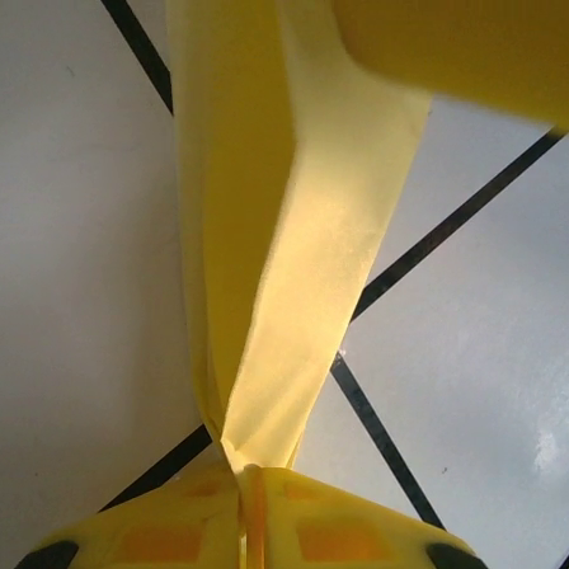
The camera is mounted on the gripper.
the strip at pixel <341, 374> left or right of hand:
Right
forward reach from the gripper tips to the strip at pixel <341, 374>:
0.020 metres
